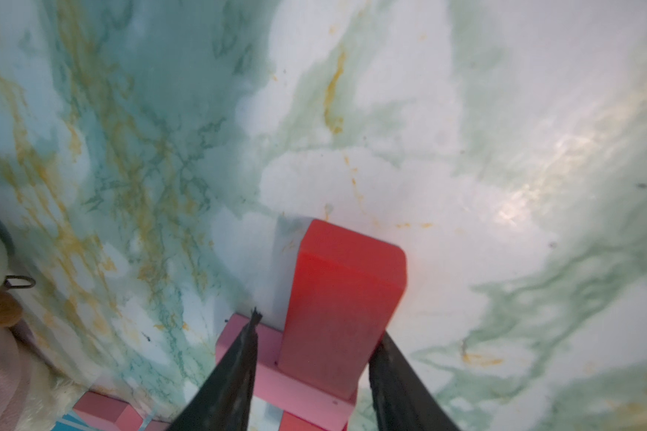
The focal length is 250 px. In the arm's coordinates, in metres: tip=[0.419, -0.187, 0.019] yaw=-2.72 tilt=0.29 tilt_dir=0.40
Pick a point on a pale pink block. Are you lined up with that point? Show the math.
Pale pink block: pixel (327, 410)
Where the gripper would land: (308, 337)
Gap right in the picture ≈ 0.010 m
Gap up in the picture ≈ -0.027 m
Picture right, in the arm's axes = (cos(yaw), sin(yaw)) = (cos(-2.72), sin(-2.72)) = (-0.912, -0.409)
Picture up, in the arm's axes = (-sin(yaw), cos(yaw)) = (0.409, -0.912)
Move = gap right · picture right + gap up · picture up = 0.010 · (-0.912, -0.409) + (-0.027) · (0.409, -0.912) = (-0.020, 0.021) m
Target = tip + move = (0.419, -0.187) + (-0.020, 0.021) = (0.399, -0.166) m
Distance to move = √((-0.020)² + 0.021²) = 0.029 m
Lined up (within 0.02 m)? 0.029 ≥ 0.02, so no
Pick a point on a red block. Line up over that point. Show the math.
Red block: pixel (351, 269)
Where the gripper would land: (308, 337)
Gap right in the picture ≈ 0.014 m
Gap up in the picture ≈ 0.042 m
Picture right, in the arm's axes = (cos(yaw), sin(yaw)) = (cos(-2.72), sin(-2.72)) = (-0.912, -0.409)
Picture up, in the arm's axes = (-sin(yaw), cos(yaw)) = (0.409, -0.912)
Move = gap right · picture right + gap up · picture up = 0.014 · (-0.912, -0.409) + 0.042 · (0.409, -0.912) = (0.004, -0.044) m
Target = tip + move = (0.419, -0.187) + (0.004, -0.044) = (0.423, -0.231) m
Distance to move = √(0.004² + (-0.044)²) = 0.044 m
Already lined up (within 0.02 m)? 0.044 ≥ 0.02, so no
